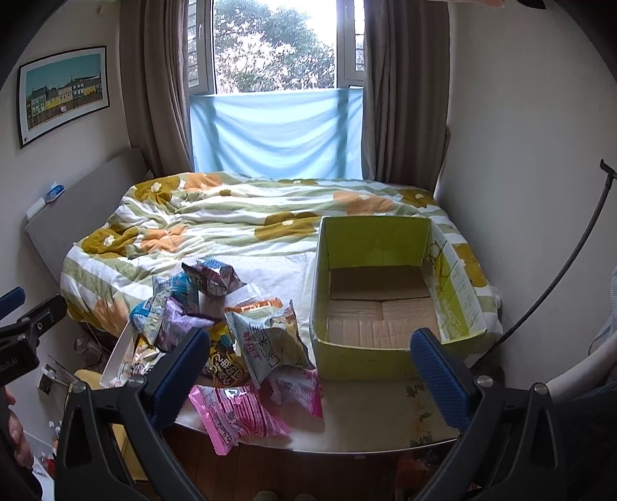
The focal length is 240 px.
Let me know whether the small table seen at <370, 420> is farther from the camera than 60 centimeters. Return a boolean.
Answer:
false
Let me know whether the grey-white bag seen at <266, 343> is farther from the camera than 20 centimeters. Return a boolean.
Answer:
true
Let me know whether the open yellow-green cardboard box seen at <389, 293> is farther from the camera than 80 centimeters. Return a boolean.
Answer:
false
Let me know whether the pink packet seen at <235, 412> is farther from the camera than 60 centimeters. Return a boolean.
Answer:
false
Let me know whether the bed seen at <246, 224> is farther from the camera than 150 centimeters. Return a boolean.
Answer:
false
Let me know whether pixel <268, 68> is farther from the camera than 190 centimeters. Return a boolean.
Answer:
false
